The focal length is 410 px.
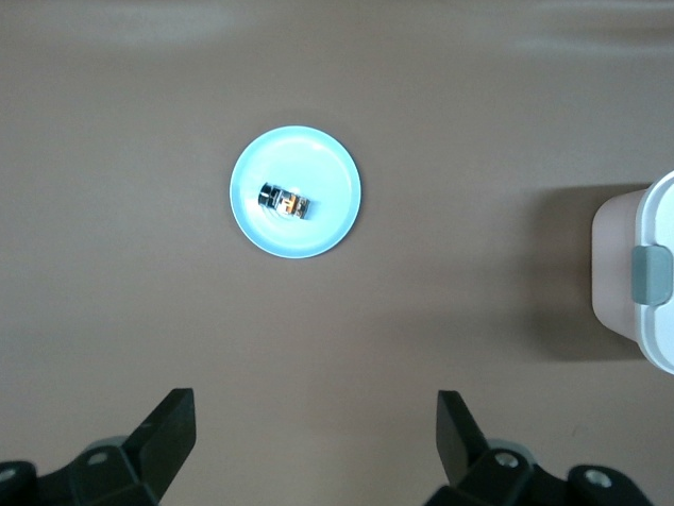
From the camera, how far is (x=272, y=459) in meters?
0.62

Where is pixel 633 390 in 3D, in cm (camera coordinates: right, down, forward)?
(44.1, 20.5, 60.2)

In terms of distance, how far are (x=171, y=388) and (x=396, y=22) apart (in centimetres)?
63.1

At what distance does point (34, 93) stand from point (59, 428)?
1.656 ft

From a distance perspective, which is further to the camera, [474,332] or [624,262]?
[474,332]

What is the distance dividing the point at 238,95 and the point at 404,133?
0.808 feet

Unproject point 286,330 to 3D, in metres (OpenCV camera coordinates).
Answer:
(-0.075, 0.114, 0.612)

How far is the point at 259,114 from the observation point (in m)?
0.60

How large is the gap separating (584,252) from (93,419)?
77.8cm

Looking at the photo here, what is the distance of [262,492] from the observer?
625mm

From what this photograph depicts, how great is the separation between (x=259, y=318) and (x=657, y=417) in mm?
611

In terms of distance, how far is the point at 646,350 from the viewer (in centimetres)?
45.7

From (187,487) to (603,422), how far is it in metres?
0.64

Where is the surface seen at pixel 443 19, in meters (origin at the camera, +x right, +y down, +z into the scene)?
(0.152, -0.333, 0.585)

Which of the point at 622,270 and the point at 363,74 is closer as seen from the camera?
the point at 622,270

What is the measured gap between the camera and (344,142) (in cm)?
59.7

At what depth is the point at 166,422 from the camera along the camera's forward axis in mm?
127

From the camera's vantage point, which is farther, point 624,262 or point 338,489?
point 338,489

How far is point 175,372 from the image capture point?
2.032ft

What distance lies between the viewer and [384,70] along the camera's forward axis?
59.1 centimetres

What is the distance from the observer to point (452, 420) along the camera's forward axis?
126 mm
